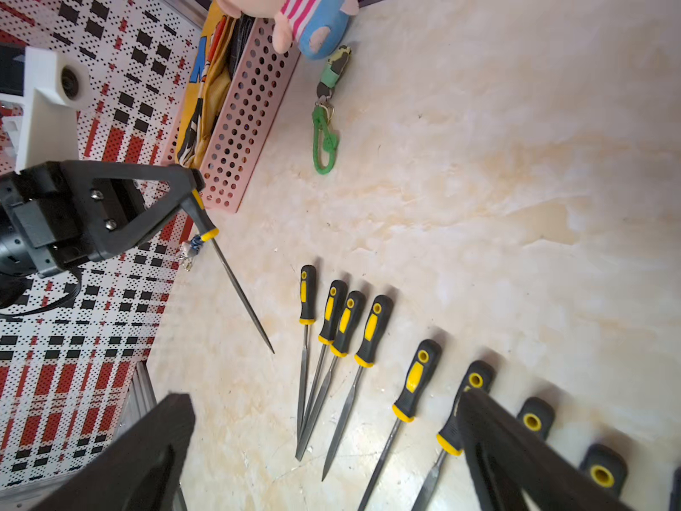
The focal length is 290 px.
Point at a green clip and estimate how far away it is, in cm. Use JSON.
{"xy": [319, 112], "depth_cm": 36.7}
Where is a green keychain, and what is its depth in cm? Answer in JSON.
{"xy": [336, 62], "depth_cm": 34.6}
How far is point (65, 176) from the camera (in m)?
0.198
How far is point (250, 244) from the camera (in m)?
0.446
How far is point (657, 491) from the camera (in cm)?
13.7
